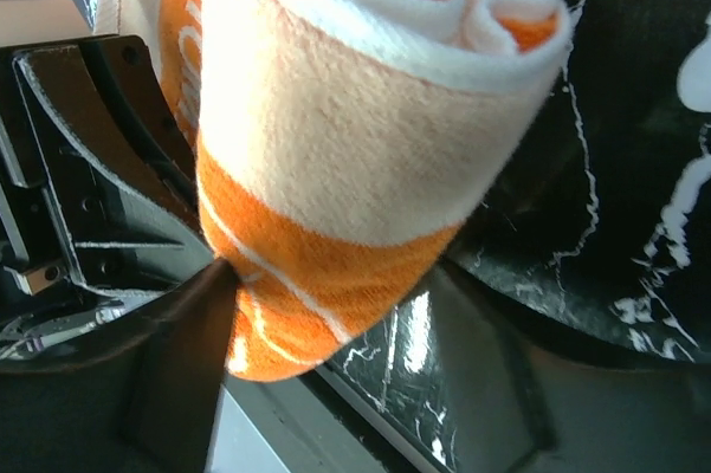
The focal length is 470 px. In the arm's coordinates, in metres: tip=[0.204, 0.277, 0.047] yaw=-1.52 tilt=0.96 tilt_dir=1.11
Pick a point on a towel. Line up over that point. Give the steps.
Towel: pixel (357, 66)
Going straight down, the gripper lands at: (408, 230)
Error right in the picture ~ 0.039 m (measured parallel to the ground, though from here the point appears left of the landing spot)
Error up in the picture ~ 0.069 m
Picture right, in the arm's axes = (cos(yaw), sin(yaw)) = (cos(-1.52), sin(-1.52)) = (0.051, -0.999)
Picture up, in the arm's axes = (-sin(yaw), cos(yaw)) = (0.999, 0.051)
Move = error right * picture right + error up * picture up = 0.039 * (0.051, -0.999) + 0.069 * (0.999, 0.051) = (0.071, -0.035) m
Target = tip + move = (0.204, 0.277) + (0.071, -0.035) = (0.275, 0.242) m
Length of the move = sqrt(0.071**2 + (-0.035)**2) = 0.079 m
Lined up before the move (within 0.02 m)? 0.079 >= 0.02, so no
